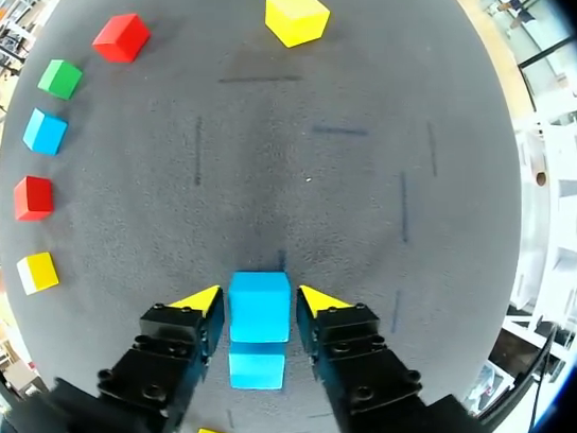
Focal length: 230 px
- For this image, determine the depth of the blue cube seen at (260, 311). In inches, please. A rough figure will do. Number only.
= 4
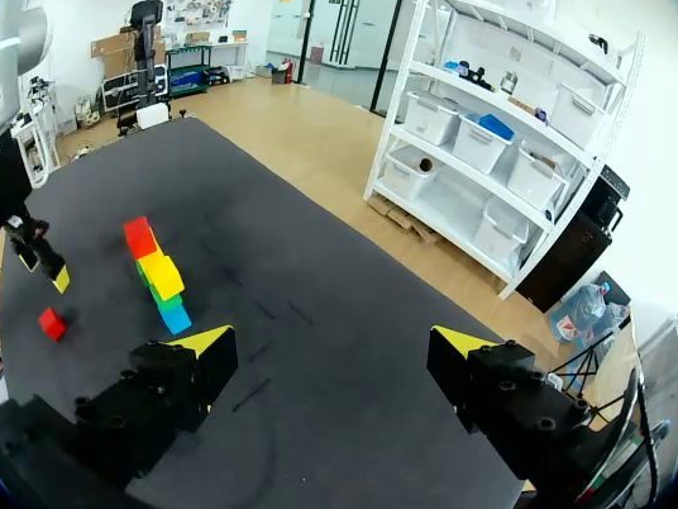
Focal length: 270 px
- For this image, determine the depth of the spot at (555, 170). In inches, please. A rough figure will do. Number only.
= 37
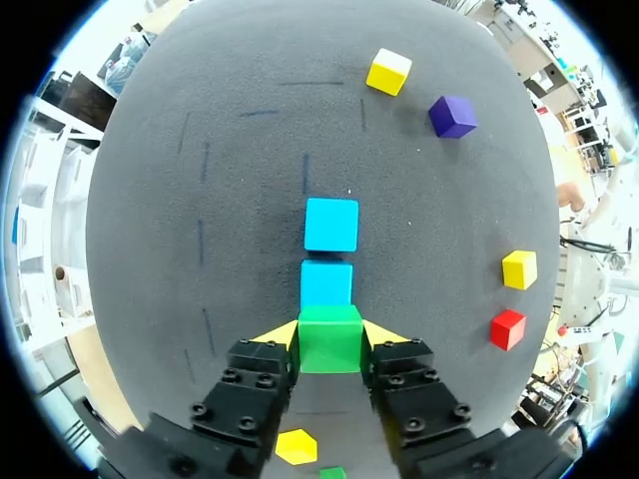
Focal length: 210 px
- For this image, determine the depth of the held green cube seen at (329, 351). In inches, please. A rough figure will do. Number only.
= 4
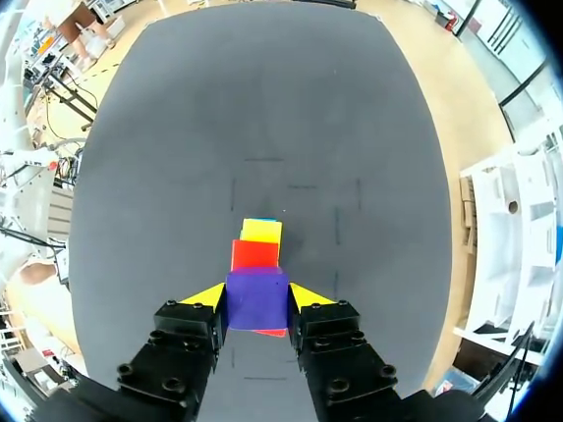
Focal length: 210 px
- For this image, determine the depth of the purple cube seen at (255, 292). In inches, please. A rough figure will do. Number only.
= 4
